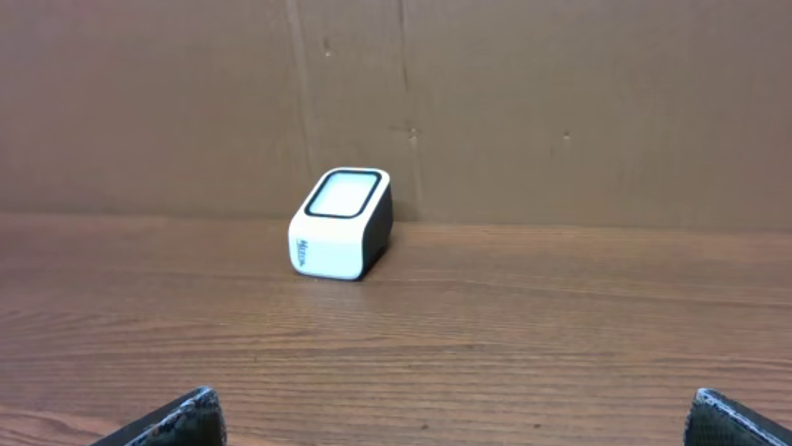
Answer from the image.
Q1. Should the jaws be shifted right to match up with the scanner seen at (339, 225)?
A1. no

Q2. Robot, how far forward along the gripper's pointing direction is the scanner seen at (339, 225) from your fingertips, in m? Just the number.
A2. 0.394

